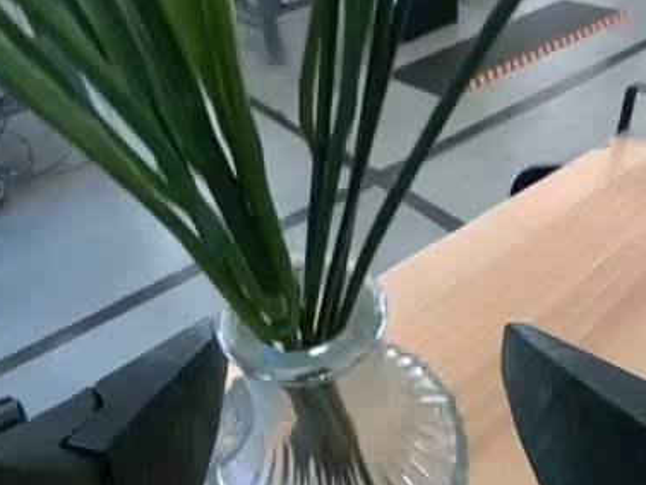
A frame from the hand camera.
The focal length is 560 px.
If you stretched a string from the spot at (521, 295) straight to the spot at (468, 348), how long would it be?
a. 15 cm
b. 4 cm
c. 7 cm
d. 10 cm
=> b
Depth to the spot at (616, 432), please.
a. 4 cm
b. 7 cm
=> b
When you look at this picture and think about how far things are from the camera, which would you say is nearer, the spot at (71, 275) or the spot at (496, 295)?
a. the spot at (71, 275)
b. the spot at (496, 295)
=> b
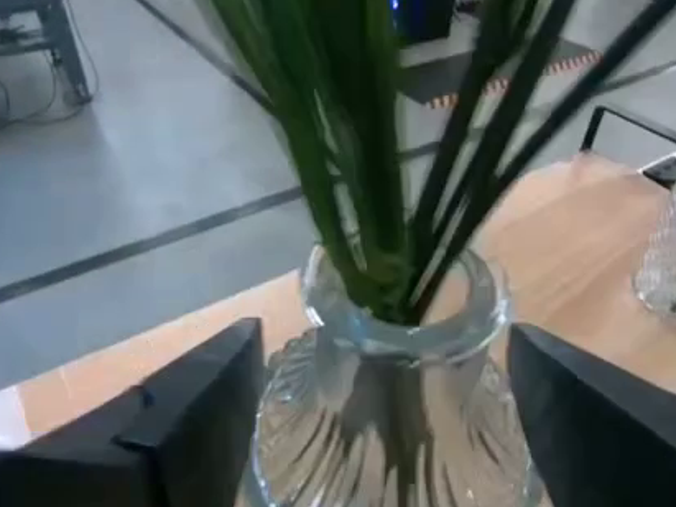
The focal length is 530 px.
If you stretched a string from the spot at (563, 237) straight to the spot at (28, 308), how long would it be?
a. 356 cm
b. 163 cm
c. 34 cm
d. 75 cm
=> b
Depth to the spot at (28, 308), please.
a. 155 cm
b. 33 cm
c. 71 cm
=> a
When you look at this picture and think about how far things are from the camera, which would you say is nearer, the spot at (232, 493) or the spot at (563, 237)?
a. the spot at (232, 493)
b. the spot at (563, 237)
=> a
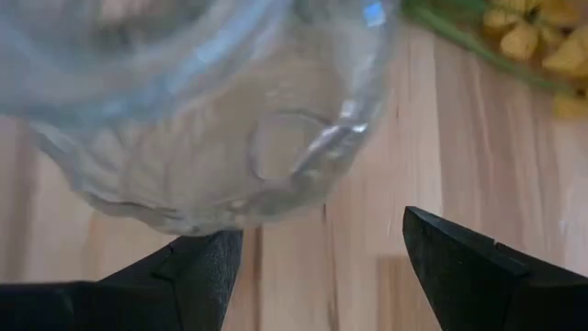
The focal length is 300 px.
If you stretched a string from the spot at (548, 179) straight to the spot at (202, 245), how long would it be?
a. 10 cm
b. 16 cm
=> b
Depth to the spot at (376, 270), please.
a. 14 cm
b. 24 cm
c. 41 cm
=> a
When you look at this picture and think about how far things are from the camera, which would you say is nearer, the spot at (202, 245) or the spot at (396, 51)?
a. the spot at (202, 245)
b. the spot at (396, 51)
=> a
